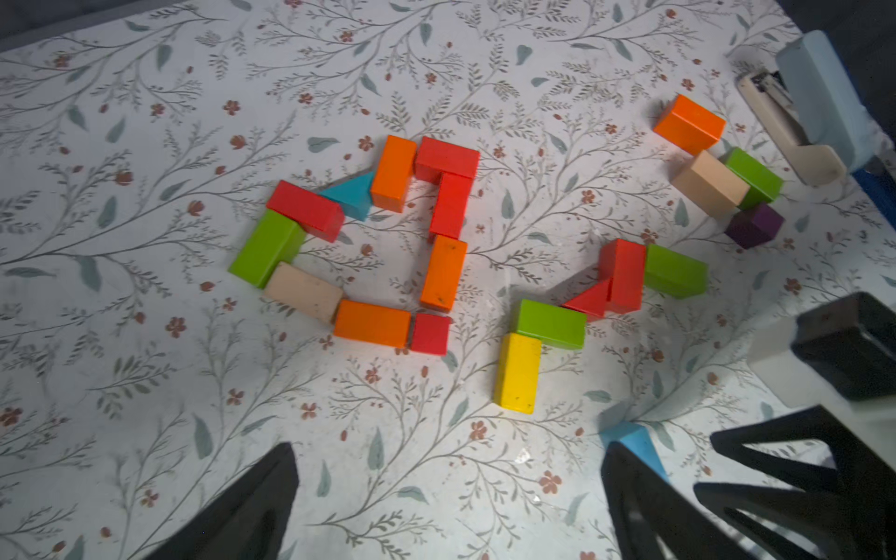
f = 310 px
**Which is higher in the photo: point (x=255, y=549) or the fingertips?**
The fingertips

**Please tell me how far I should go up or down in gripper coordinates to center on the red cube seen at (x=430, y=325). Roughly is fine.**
6 cm down

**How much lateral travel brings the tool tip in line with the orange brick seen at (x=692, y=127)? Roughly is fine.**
26 cm right

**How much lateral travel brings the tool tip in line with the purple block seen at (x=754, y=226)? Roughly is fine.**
31 cm right

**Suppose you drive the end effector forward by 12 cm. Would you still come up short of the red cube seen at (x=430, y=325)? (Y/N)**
Y

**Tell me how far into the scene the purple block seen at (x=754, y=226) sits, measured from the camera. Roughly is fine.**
32 cm

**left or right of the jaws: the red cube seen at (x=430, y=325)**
Left

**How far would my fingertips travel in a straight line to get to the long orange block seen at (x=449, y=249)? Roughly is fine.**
20 cm

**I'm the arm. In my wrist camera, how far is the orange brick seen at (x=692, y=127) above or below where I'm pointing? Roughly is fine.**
7 cm up

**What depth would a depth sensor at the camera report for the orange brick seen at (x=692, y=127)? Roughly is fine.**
34 cm

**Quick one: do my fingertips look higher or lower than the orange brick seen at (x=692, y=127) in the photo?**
Lower

